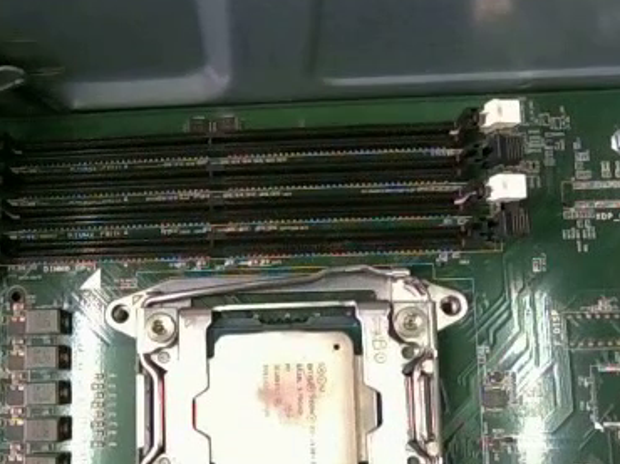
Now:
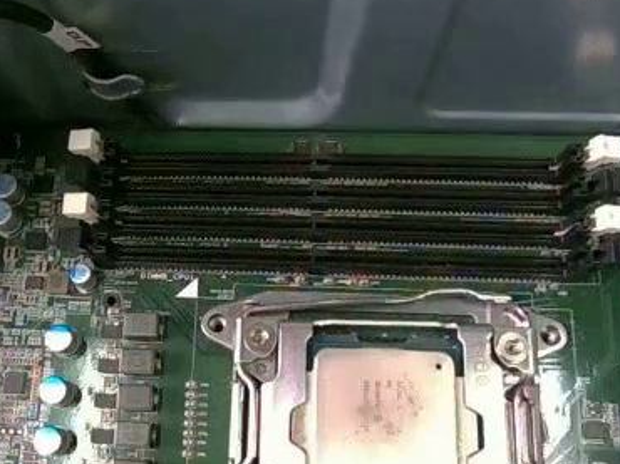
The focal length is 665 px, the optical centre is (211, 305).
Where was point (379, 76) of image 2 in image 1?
[263, 51]
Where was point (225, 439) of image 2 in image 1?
[132, 428]
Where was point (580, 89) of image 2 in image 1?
[473, 51]
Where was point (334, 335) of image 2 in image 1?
[236, 319]
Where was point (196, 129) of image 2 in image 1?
[93, 111]
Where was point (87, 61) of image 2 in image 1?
out of view
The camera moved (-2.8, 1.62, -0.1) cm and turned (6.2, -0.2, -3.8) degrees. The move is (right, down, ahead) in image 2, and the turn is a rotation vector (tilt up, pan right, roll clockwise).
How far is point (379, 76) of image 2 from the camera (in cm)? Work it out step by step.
Match in image 1: (263, 51)
Lens distortion: small
Without the rotation = (263, 51) rotated by (-6.2, 0.2, 3.8) degrees = (277, 134)
Disparity in x = 277 - 379 = -102 px
Pixels from centre = 277 - 211 = 66 px
Depth = (focal length × move right - pixels from centre × move ahead) / disparity = (665 × (-2.8) - 66 × (-0.1)) / (-102) = (-1862 - (-6.6)) / (-102) = -1855.4 / (-102) = 18.2 cm
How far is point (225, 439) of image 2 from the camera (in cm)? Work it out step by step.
Match in image 1: (132, 428)
Lens distortion: small
Without the rotation = (132, 428) rotated by (-6.2, 0.2, 3.8) degrees = (122, 498)
Disparity in x = 122 - 225 = -103 px
Pixels from centre = 122 - 211 = -89 px
Depth = (focal length × move right - pixels from centre × move ahead) / disparity = (665 × (-2.8) - (-89) × (-0.1)) / (-103) = (-1862 - 8.9) / (-103) = -1870.9 / (-103) = 18.2 cm
